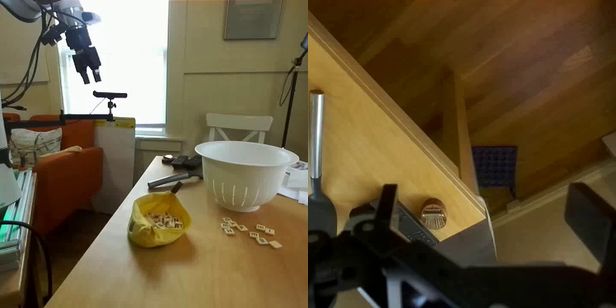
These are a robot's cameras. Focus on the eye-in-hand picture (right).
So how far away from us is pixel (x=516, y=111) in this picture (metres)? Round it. approximately 1.40 metres
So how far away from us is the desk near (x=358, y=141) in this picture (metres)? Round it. approximately 0.53 metres
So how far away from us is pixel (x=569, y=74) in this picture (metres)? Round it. approximately 1.33 metres
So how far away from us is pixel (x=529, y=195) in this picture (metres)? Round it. approximately 1.68 metres
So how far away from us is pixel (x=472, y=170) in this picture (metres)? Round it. approximately 0.80 metres
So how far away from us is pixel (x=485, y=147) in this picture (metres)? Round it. approximately 1.47 metres
